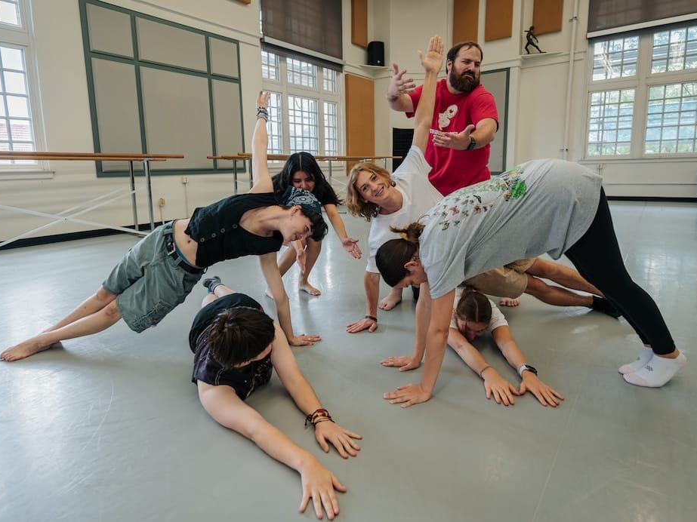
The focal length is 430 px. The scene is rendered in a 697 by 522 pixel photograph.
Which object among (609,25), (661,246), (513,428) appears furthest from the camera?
(609,25)

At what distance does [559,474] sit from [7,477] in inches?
55.6

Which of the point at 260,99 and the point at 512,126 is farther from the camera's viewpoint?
the point at 512,126

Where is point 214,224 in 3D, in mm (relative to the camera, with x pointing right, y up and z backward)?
(-558, 153, -1789)

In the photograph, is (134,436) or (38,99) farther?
(38,99)

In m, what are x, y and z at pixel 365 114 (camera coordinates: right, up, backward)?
(0.38, 3.34, -9.68)

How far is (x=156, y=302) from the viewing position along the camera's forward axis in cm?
181

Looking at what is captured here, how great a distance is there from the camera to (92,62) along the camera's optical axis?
5054 mm

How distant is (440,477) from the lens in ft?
3.51

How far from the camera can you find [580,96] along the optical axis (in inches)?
347

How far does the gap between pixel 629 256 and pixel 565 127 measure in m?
6.52

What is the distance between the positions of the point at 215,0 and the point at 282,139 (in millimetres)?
2494

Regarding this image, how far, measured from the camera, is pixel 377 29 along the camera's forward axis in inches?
382

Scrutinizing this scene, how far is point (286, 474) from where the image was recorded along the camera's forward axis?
111 centimetres

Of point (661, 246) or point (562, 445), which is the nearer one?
point (562, 445)

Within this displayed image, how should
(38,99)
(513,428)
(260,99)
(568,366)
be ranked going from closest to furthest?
1. (513,428)
2. (568,366)
3. (260,99)
4. (38,99)

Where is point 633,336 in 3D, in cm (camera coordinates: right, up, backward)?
(132, -35, -195)

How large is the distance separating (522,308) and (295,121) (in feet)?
23.2

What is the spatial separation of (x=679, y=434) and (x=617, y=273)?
495 mm

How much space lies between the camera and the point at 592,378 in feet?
5.19

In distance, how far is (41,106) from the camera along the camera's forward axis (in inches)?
186

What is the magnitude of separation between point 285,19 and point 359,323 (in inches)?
287

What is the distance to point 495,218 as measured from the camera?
4.36 feet
